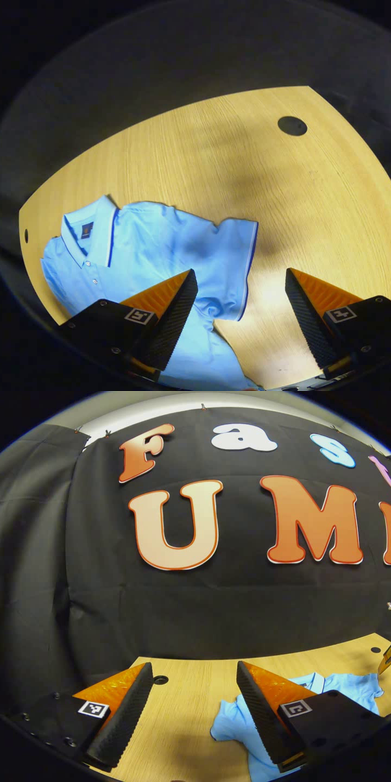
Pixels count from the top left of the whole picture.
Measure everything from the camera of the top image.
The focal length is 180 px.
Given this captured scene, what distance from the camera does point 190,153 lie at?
272mm

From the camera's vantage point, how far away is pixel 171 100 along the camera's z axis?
30.0cm

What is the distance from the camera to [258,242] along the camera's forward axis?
19.5 cm

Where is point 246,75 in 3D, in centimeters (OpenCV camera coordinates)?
(7.7, -26.0, 24.9)

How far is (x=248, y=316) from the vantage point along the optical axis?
0.160 m

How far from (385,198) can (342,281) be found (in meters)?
0.172

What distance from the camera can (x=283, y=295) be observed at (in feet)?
0.522

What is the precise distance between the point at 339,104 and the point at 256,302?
1.770ft

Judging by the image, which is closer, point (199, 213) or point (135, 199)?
point (199, 213)

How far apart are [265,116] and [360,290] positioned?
1.186ft

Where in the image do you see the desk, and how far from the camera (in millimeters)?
(323, 206), 185 millimeters

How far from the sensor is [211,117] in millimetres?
295

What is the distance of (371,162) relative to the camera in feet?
0.585

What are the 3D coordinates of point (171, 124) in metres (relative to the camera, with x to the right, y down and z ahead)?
(-0.054, -0.154, 0.313)

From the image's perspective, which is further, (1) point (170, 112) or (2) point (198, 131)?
(1) point (170, 112)

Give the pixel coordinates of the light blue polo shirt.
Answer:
(150, 249)

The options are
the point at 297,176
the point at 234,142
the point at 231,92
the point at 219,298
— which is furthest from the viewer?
the point at 231,92

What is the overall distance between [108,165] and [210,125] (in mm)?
215

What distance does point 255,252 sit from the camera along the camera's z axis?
7.55 inches
